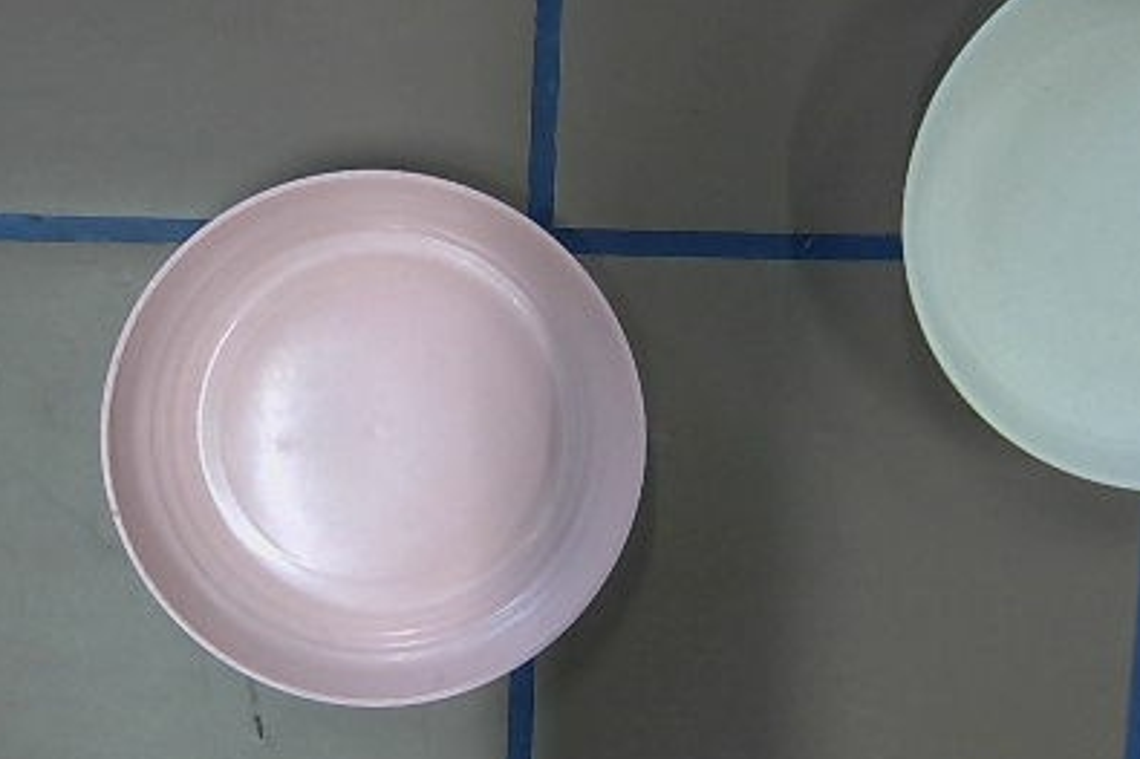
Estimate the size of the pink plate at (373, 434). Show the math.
Real size ≈ 20.1 cm
Edge pixels: (102, 440), (645, 440)
Size in pixels = 645 - 102 = 543 px
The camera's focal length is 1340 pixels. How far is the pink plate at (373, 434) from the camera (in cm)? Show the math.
Distance from the camera = focal length × real size / size in pixels = 1340 × 20.1 / 543 = 49.6 cm
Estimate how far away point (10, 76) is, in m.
0.506
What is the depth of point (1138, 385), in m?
0.500
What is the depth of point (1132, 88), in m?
0.489
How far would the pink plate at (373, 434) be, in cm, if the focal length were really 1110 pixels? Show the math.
Distance from the camera = focal length × real size / size in pixels = 1110 × 20.1 / 543 = 41.1 cm
